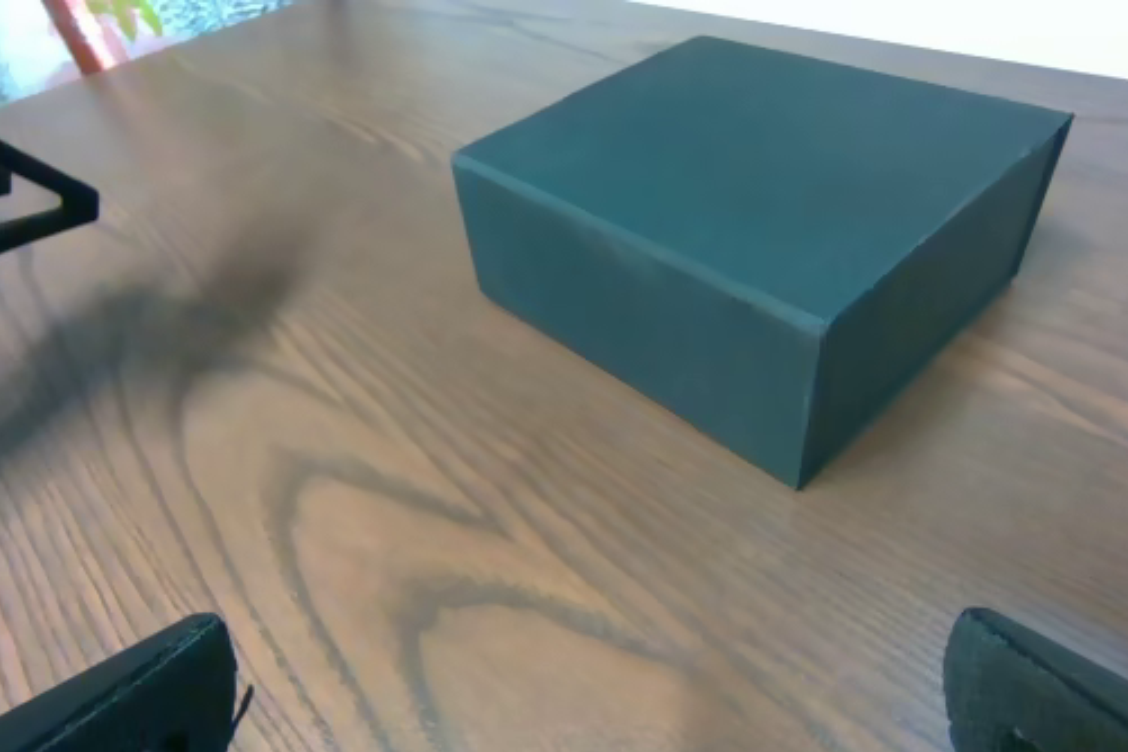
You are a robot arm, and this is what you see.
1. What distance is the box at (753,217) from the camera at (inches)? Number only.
11
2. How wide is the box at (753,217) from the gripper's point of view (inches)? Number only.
8
